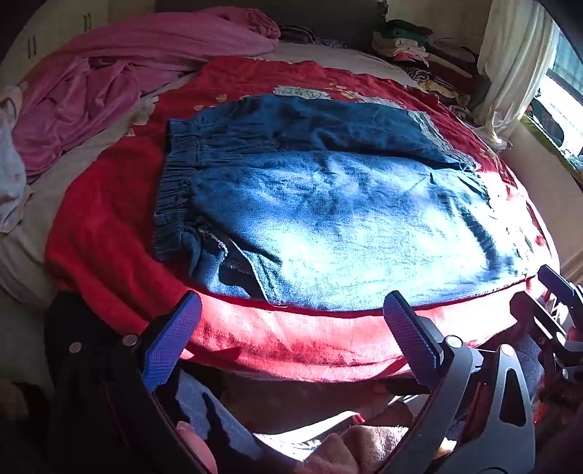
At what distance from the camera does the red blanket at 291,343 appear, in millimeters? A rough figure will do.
148 mm.

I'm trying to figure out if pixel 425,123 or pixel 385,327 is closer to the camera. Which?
Pixel 385,327.

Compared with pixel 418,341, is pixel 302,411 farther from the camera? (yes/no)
Yes.

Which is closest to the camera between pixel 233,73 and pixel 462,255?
Pixel 462,255.

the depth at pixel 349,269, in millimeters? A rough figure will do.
171 mm.

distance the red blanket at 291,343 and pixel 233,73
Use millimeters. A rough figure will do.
632 mm.

